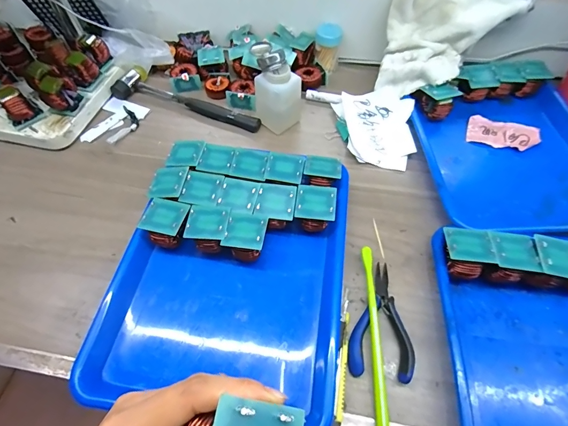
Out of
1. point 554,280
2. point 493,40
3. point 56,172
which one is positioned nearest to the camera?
point 554,280

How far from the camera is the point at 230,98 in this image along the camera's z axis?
54.8 centimetres

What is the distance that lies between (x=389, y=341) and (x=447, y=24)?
0.469 m

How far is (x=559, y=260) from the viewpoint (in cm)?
34.6

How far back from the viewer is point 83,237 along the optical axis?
42.5 cm

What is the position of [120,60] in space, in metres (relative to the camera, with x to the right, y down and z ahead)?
(-0.297, -0.276, 0.587)

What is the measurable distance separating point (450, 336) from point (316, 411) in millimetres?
149

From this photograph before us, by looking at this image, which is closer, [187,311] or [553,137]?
[187,311]

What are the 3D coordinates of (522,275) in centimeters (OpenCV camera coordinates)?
(25.8, 6.8, 35.4)

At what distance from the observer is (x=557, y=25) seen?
528 millimetres

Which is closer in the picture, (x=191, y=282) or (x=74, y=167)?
(x=191, y=282)

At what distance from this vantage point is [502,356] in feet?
1.105

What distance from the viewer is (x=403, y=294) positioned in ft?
1.235

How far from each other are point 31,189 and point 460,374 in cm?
58.1

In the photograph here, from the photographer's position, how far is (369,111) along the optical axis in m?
0.534

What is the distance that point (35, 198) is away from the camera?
0.457m

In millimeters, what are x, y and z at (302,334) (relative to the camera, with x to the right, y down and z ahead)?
(19, 131, 351)

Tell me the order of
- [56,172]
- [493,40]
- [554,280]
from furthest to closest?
1. [493,40]
2. [56,172]
3. [554,280]

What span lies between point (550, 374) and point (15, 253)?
62.9 cm

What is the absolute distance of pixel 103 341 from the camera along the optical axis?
1.102ft

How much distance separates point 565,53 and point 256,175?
1.799 ft

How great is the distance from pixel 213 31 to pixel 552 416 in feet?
2.428

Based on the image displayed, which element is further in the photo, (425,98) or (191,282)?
(425,98)
